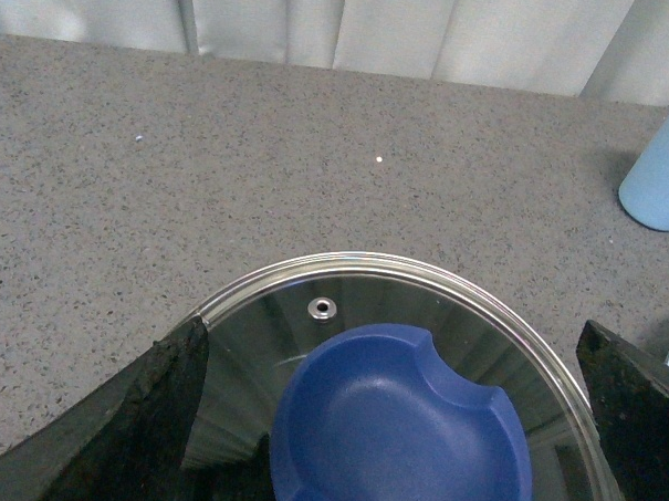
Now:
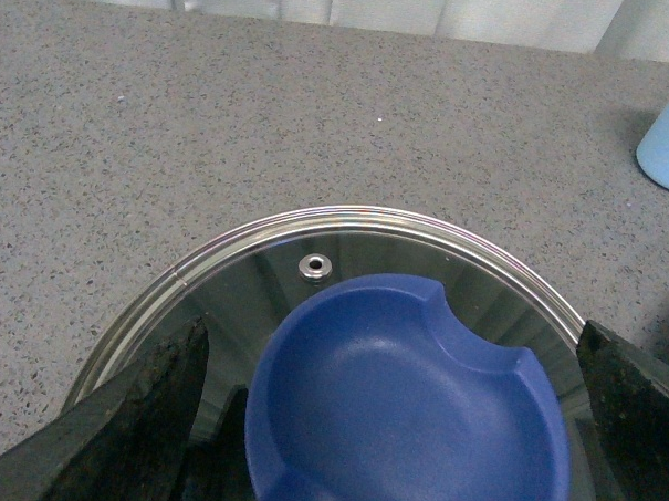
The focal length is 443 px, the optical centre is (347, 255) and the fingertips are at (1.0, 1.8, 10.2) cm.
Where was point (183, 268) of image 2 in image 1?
[205, 308]
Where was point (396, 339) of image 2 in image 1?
[392, 378]
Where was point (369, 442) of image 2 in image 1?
[369, 465]
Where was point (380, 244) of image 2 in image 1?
[379, 287]
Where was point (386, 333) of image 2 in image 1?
[383, 373]
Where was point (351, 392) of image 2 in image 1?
[354, 423]
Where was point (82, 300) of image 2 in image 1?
[103, 329]
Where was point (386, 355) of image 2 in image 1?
[383, 392]
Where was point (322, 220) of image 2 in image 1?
[327, 265]
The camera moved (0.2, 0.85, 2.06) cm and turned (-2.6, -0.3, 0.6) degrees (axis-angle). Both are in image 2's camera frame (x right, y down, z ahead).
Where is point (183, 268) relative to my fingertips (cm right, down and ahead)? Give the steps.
In image 1: (205, 308)
Lens distortion: small
With the camera's turn undone = (205, 308) rotated by (2.6, 0.3, -0.6) degrees = (209, 289)
Shift in x = 209 - 183 = 26 px
Pixels from centre = 209 - 347 = -138 px
Depth = (focal length * move right - pixels from centre * move ahead) / shift = (443 * 0.2 - (-138) * 2.06) / 26 = (88.6 - (-284.28)) / 26 = 372.88 / 26 = 14.3 cm
Right of the camera = (x - centre x) * depth / focal length = (183 - 347) * 14.3 / 443 = -5.3 cm
Down from the camera = (y - centre y) * depth / focal length = (268 - 255) * 14.3 / 443 = 0.4 cm
From the fingertips = (right, down, depth) - fingertips = (-5.3, 0.4, 14.3) - (1.0, 1.8, 10.2) = (-6.3, -1.4, 4.1) cm
Would the fingertips close on that exact spot? no
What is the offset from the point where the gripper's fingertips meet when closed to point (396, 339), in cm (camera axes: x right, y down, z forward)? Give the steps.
In image 1: (392, 378)
Lens distortion: small
With the camera's turn undone = (392, 378) rotated by (2.6, 0.3, -0.6) degrees = (395, 356)
Shift in y = 356 - 339 = 17 px
Pixels from centre = 356 - 255 = 101 px
Depth = (focal length * move down - pixels from centre * move ahead) / shift = (443 * 0.85 - 101 * 2.06) / 17 = (376.55 - 208.06) / 17 = 168.49 / 17 = 9.9 cm
Right of the camera = (x - centre x) * depth / focal length = (396 - 347) * 9.9 / 443 = 1.1 cm
Down from the camera = (y - centre y) * depth / focal length = (339 - 255) * 9.9 / 443 = 1.9 cm
From the fingertips = (right, down, depth) - fingertips = (1.1, 1.9, 9.9) - (1.0, 1.8, 10.2) = (0.1, 0.1, -0.3) cm
Would the fingertips close on that exact spot? yes
